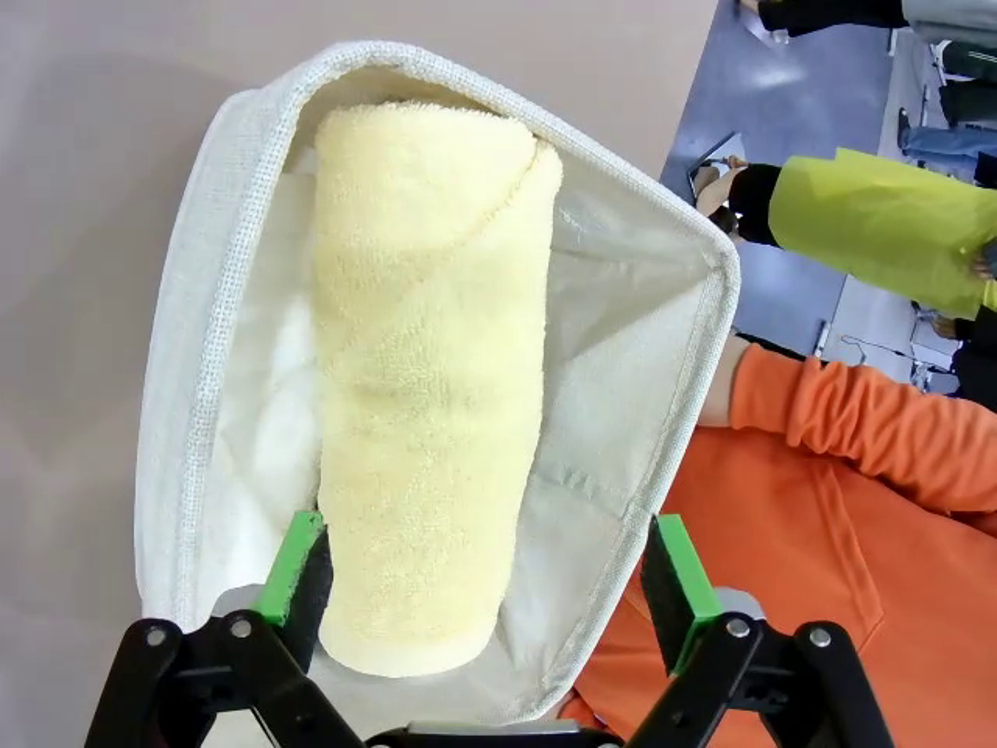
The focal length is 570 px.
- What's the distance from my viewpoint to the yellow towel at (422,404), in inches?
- 6.8 in
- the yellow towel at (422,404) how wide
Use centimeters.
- 7.6 cm
